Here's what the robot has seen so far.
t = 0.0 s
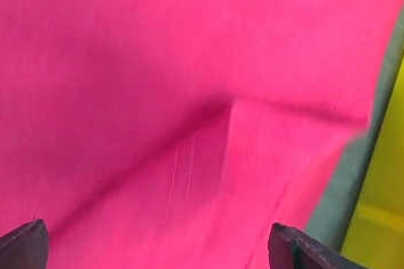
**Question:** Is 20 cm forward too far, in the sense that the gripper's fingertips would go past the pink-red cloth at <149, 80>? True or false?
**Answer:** true

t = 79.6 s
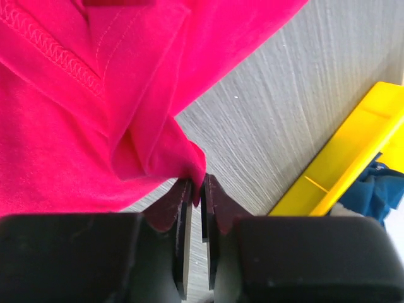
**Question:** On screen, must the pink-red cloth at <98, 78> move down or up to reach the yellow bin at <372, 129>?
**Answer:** down

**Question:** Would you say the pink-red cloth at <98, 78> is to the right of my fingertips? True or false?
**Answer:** false

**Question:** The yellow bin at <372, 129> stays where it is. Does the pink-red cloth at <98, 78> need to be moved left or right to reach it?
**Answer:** right

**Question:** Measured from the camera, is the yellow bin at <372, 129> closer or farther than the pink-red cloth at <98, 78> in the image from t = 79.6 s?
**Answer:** farther

